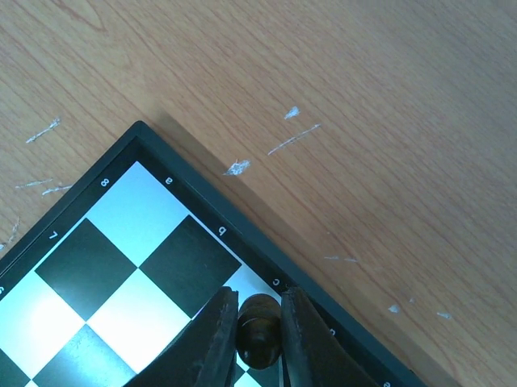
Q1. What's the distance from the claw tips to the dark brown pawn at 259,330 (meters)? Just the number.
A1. 0.011

